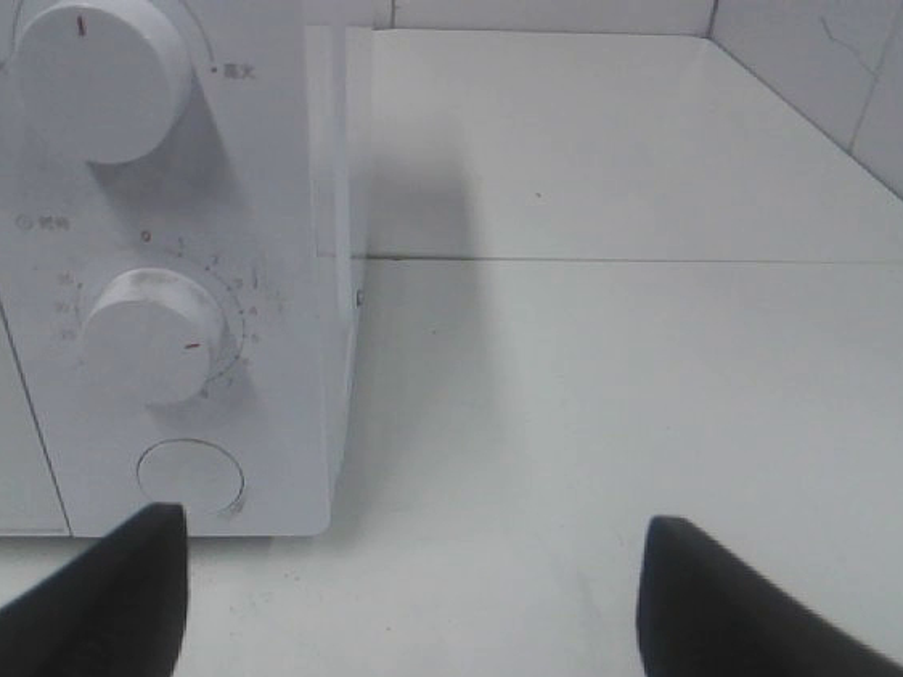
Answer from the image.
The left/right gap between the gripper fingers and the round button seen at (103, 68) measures 71 mm left.
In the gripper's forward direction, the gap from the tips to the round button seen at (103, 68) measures 95 mm.
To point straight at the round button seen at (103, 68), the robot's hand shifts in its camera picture up.
